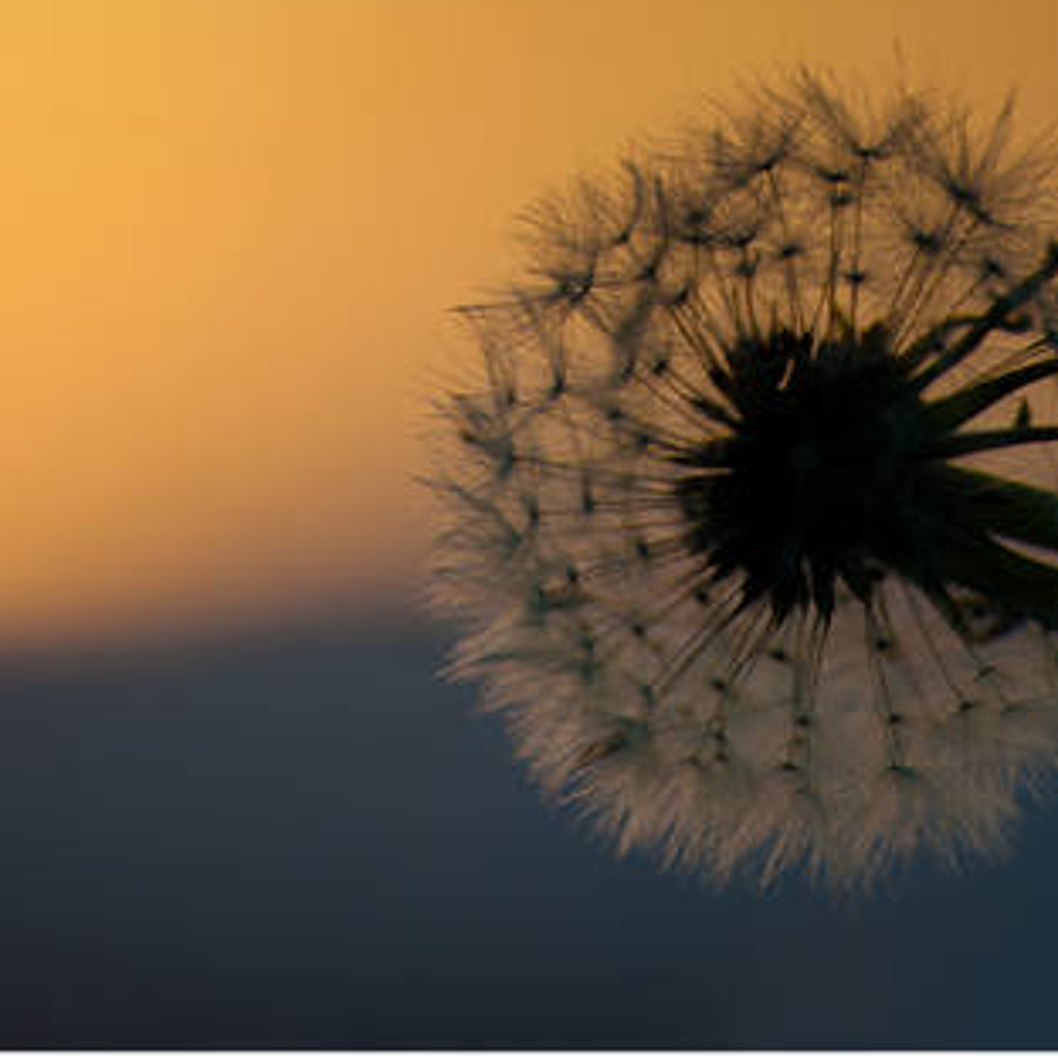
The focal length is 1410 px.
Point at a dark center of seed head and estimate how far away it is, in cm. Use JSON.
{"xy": [805, 469], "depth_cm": 7.4}
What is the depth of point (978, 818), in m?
0.084
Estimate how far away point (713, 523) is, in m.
0.079
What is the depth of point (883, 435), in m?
0.072
